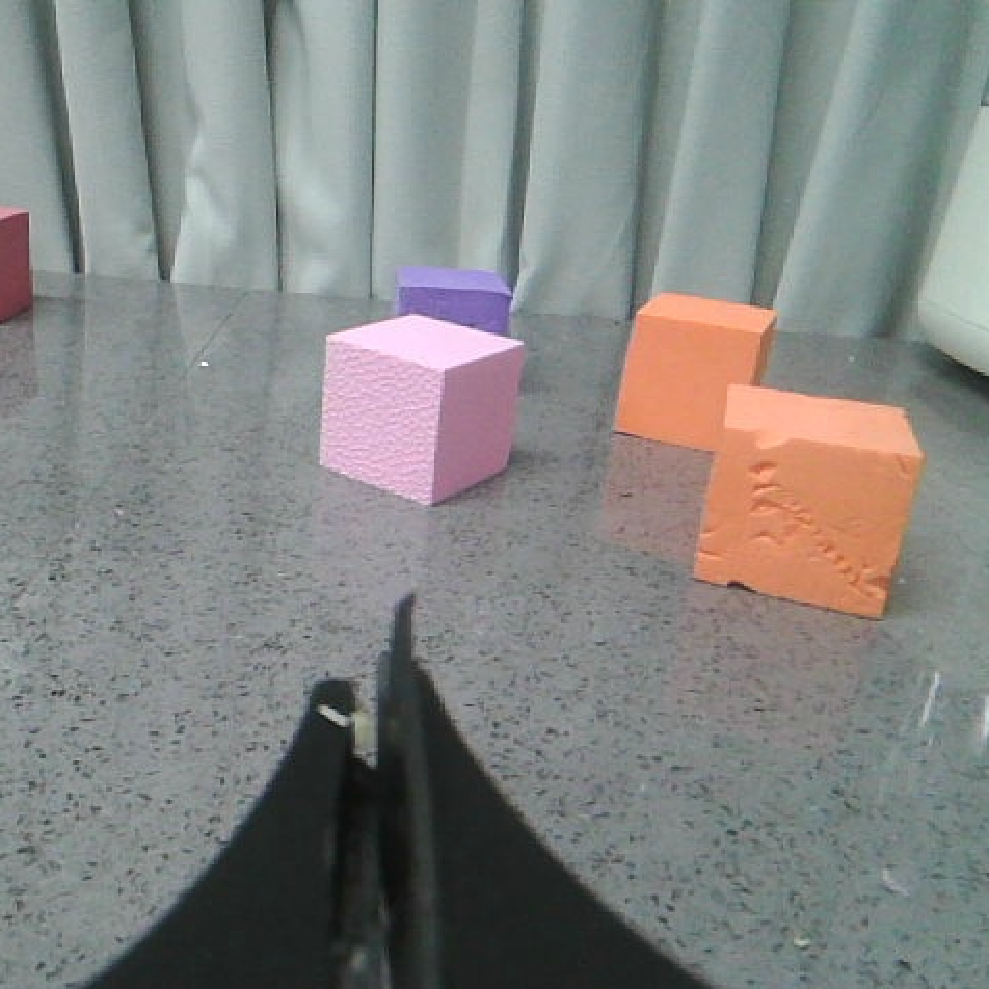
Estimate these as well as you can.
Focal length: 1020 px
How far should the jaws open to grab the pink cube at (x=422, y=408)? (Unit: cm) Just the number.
8.6
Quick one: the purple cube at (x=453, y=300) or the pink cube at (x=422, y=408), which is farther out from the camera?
purple cube
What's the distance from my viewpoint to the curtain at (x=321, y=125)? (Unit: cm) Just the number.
72.4
